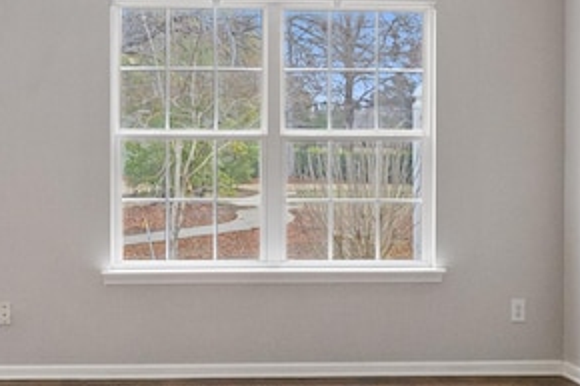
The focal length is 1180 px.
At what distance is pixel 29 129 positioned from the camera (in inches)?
257

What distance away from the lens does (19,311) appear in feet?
21.4

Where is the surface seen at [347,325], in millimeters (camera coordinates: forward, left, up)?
(6724, -324, -752)

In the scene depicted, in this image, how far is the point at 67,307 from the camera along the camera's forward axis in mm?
6557

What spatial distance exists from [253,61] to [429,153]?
1.15 m

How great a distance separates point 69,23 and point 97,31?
0.52ft

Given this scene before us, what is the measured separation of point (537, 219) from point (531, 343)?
716mm

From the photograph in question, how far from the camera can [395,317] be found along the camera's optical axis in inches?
266

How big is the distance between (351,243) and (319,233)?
194 millimetres

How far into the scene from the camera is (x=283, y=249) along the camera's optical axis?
6.78 metres

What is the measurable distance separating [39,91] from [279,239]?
1.58 m

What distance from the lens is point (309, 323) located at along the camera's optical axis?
6.70m

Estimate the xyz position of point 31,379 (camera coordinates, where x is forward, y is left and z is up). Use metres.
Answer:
(6.49, 1.43, -1.03)

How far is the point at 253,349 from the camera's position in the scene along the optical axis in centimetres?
669

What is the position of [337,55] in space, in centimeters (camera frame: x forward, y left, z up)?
(685, -27, 80)

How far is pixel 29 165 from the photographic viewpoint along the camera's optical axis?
6.53 metres

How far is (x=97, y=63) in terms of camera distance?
6.58m

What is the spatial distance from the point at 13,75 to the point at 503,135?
279 centimetres
